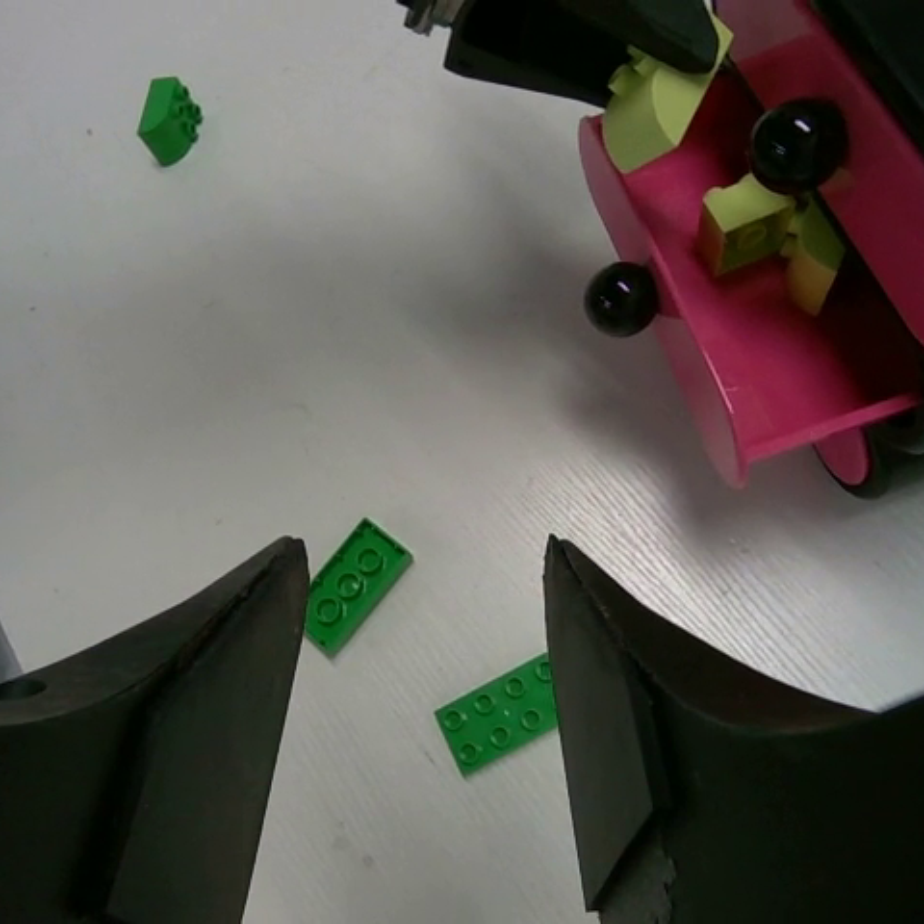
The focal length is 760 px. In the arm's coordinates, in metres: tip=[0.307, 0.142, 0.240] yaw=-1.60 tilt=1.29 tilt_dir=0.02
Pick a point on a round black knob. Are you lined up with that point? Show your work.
Round black knob: pixel (799, 139)
Going straight down, the gripper lands at: (525, 689)
Offset right in the image ≈ 0.110 m
Offset up in the image ≈ 0.153 m
Image right, in the arm's axes = (cos(yaw), sin(yaw)) = (cos(-1.60), sin(-1.60)) = (-0.029, -1.000)
Image up, in the arm's axes = (-sin(yaw), cos(yaw)) = (1.000, -0.029)
Move = offset right * image right + offset up * image up = 0.110 * (-0.029, -1.000) + 0.153 * (1.000, -0.029) = (0.150, -0.114) m
Target = tip + move = (0.307, 0.142) + (0.150, -0.114) = (0.457, 0.028) m
Length of the move = sqrt(0.150^2 + (-0.114)^2) = 0.188 m
Lined up (within 0.02 m)? 0.188 >= 0.02, so no
